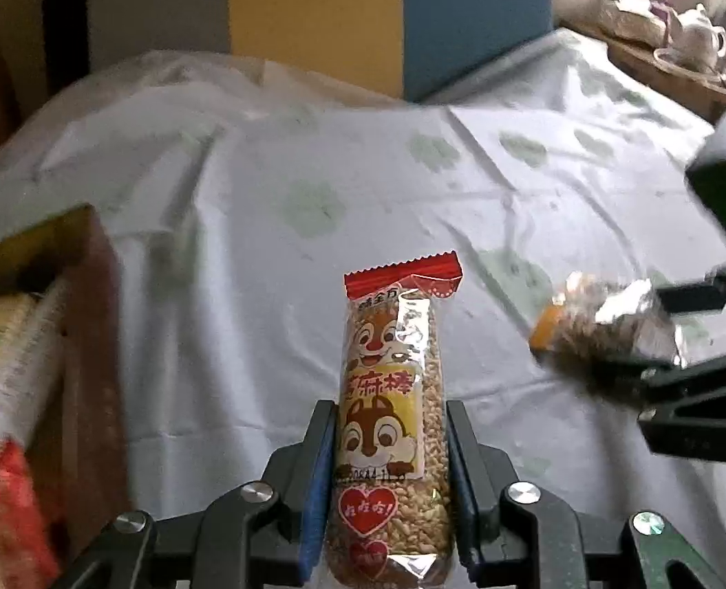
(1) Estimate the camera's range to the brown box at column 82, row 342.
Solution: about 154 mm
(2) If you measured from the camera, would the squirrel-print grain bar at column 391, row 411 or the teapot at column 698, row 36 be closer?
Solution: the squirrel-print grain bar
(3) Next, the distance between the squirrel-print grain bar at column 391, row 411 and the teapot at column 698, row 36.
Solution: about 1249 mm
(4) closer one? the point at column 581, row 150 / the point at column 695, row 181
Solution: the point at column 695, row 181
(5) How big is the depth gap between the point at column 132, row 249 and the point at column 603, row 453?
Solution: about 107 mm
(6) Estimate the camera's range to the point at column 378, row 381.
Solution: about 105 mm
